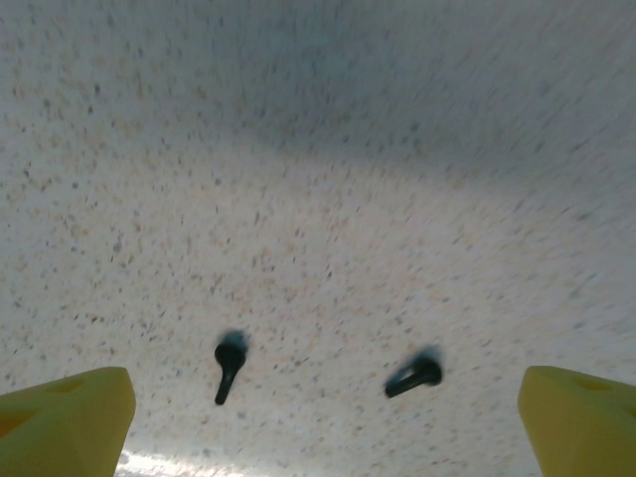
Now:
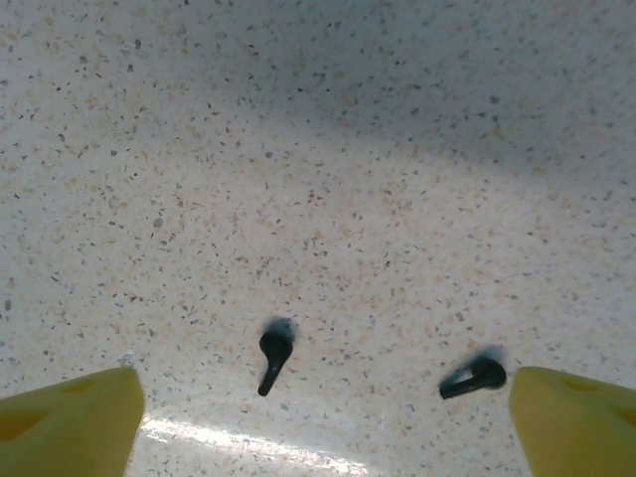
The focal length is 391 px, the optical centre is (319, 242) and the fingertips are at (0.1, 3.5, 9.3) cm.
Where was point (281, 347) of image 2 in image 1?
[234, 357]
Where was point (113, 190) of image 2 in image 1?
[75, 219]
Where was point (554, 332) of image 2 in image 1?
[484, 329]
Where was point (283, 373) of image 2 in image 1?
[238, 382]
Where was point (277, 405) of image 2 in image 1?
[234, 415]
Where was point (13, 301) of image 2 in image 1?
out of view
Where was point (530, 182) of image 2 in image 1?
[451, 196]
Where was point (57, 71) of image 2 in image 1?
[22, 114]
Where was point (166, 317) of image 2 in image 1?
[126, 335]
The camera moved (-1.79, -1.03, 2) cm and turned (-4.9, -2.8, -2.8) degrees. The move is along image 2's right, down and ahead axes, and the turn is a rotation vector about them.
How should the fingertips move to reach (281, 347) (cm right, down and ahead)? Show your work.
In image 1: (234, 357)
Lens distortion: small
Corrected for the turn = (234, 357) rotated by (4.9, 2.8, 2.8) degrees = (251, 317)
Disparity in x = 251 − 281 = -30 px
Pixels from centre = 251 − 319 = -68 px
Depth = (focal length × move right − pixels from centre × move ahead) ÷ disparity = (391 × (-1.79) − (-68) × 2) ÷ (-30) = (-699.89 − (-136)) ÷ (-30) = -563.89 ÷ (-30) = 18.8 cm
Right of the camera = (x − centre x) × depth ÷ focal length = (281 − 319) × 18.8 ÷ 391 = -1.8 cm
Down from the camera = (y − centre y) × depth ÷ focal length = (347 − 242) × 18.8 ÷ 391 = 5.0 cm
From the fingertips = (right, down, depth) − fingertips = (-1.8, 5.0, 18.8) − (0.1, 3.5, 9.3) = (-1.9, 1.5, 9.5) cm
Would closing now pinch that exact spot? no
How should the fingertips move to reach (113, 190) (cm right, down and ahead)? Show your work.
In image 1: (75, 219)
Lens distortion: small
Corrected for the turn = (75, 219) rotated by (4.9, 2.8, 2.8) degrees = (101, 175)
Disparity in y = 175 − 190 = -15 px
Pixels from centre = 175 − 242 = -67 px
Depth = (focal length × move down − pixels from centre × move ahead) ÷ disparity = (391 × (-1.03) − (-67) × 2) ÷ (-15) = (-402.73 − (-134)) ÷ (-15) = -268.73 ÷ (-15) = 17.9 cm
Right of the camera = (x − centre x) × depth ÷ focal length = (113 − 319) × 17.9 ÷ 391 = -9.4 cm
Down from the camera = (y − centre y) × depth ÷ focal length = (190 − 242) × 17.9 ÷ 391 = -2.4 cm
From the fingertips = (right, down, depth) − fingertips = (-9.4, -2.4, 17.9) − (0.1, 3.5, 9.3) = (-9.5, -5.9, 8.6) cm
Would closing now pinch that exact spot? no
